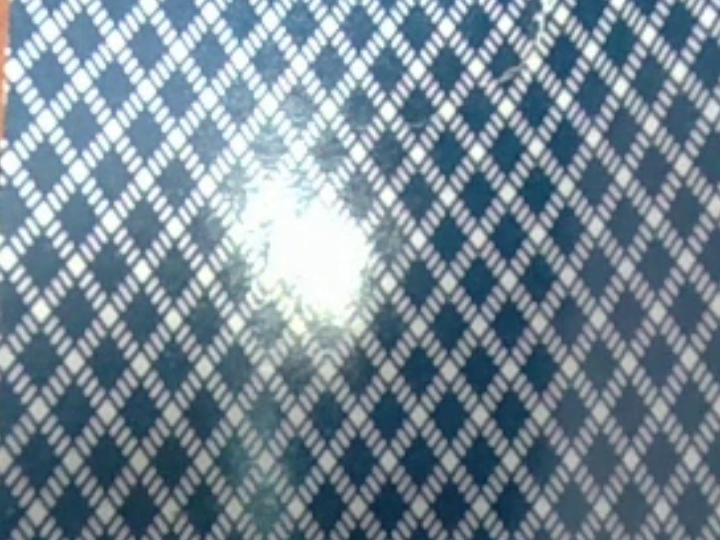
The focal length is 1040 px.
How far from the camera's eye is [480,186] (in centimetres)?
6.7

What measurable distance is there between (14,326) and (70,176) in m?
0.01

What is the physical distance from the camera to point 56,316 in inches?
2.60

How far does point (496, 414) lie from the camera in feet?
0.21

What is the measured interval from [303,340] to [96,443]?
1.4 centimetres

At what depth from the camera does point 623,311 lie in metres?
0.06

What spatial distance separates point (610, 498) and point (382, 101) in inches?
1.15

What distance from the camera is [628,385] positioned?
0.06m

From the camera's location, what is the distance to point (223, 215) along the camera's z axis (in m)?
0.07

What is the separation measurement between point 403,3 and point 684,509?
3.7 cm

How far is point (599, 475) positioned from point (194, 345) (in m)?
0.03

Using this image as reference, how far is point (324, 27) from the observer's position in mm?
71

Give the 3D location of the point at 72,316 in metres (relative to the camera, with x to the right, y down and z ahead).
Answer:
(-0.018, 0.003, 0.066)

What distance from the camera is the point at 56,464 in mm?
64

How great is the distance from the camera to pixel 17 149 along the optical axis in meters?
0.07

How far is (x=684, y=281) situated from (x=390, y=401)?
19 mm

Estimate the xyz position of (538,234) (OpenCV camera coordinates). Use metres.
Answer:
(0.011, -0.002, 0.065)

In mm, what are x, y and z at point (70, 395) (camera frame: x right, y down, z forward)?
(-18, 8, 65)
